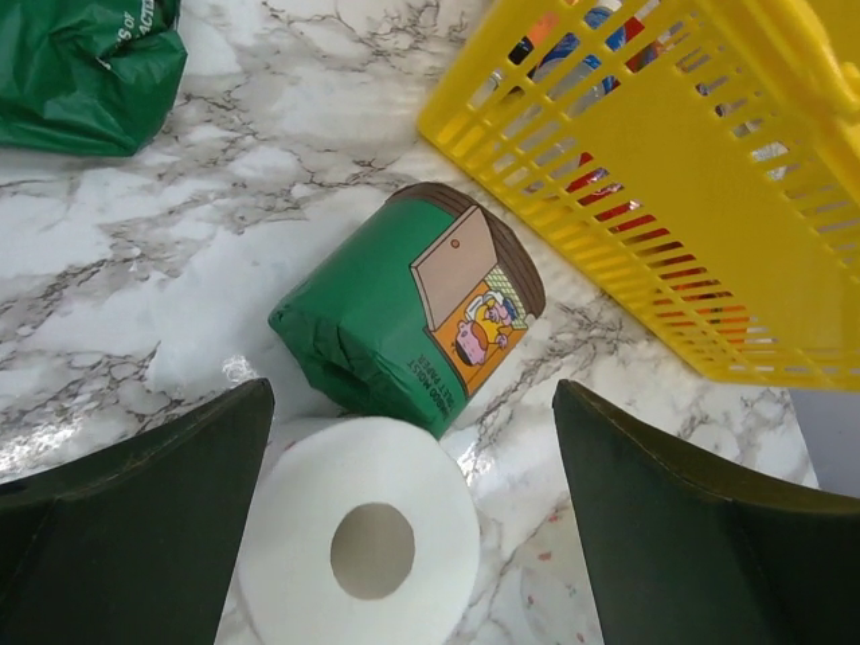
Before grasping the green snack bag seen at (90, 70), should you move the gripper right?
nope

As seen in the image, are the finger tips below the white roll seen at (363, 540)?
Nope.

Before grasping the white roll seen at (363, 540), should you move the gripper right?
nope

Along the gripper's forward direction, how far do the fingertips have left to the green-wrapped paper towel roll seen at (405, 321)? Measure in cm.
About 7.9cm.

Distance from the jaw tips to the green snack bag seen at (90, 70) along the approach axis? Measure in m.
Roughly 0.184m.

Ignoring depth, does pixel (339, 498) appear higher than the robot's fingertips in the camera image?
Nope.

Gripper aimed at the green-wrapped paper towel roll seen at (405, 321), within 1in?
nope

